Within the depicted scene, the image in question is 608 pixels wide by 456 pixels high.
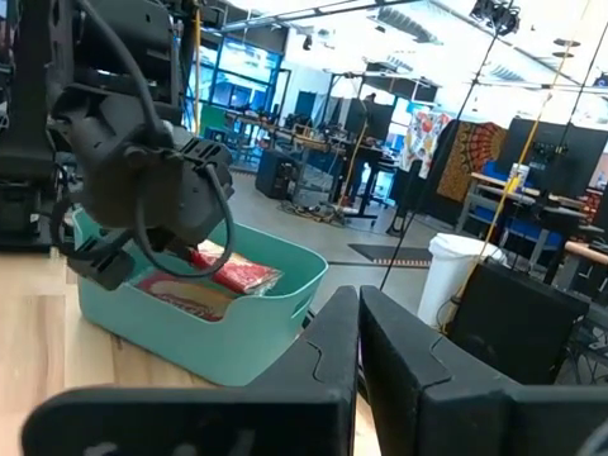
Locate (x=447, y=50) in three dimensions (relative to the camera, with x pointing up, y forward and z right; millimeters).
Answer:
(2118, 4795, 1716)

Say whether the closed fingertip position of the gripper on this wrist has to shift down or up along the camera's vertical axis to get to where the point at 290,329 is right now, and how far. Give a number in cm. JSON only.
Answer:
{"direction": "down", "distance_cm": 9.6}

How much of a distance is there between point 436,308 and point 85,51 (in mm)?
2551

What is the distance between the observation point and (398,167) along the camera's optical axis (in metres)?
4.764

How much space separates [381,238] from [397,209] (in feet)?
2.094

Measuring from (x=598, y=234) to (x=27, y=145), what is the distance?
2919 millimetres

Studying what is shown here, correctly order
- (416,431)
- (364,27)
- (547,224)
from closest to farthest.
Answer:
1. (416,431)
2. (547,224)
3. (364,27)

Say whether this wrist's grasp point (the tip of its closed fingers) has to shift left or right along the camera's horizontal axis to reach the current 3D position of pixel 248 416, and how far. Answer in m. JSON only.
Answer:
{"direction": "left", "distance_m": 0.020}

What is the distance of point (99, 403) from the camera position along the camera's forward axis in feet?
0.117

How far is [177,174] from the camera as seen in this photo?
11.56 inches

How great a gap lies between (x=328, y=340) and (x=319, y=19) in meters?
5.662

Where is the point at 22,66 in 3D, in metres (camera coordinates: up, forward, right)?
(0.191, 0.497, -0.333)

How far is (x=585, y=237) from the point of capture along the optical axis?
2.492 meters

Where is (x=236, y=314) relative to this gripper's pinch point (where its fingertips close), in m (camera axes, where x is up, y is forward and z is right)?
(-0.064, 0.286, -0.080)

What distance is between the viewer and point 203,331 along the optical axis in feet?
1.350

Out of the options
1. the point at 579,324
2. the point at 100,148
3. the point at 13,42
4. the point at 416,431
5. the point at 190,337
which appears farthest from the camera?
the point at 579,324

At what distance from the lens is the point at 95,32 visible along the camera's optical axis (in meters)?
0.277

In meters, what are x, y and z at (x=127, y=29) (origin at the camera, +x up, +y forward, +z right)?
(0.139, 0.293, -0.124)

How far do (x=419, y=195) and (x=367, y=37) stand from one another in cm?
206.7

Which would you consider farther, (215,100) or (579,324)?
(215,100)

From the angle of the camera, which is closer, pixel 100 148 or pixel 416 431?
pixel 416 431

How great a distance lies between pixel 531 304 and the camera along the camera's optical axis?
207.7cm

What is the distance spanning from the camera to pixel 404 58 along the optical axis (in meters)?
4.970

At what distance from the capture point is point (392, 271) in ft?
11.648

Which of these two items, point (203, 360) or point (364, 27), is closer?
point (203, 360)

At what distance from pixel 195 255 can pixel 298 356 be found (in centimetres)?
40.0

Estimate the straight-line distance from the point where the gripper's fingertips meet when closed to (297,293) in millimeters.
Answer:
314
